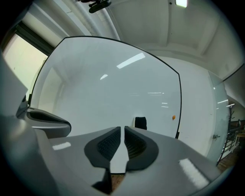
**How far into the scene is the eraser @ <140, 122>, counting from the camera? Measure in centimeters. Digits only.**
24.2

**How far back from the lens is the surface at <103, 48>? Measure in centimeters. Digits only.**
29.7

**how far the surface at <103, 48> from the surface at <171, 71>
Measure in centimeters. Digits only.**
61.1

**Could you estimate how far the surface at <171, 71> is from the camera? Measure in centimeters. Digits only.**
43.4

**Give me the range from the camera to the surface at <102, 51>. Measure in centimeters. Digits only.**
29.0

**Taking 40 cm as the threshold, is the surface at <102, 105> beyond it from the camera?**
Nope.

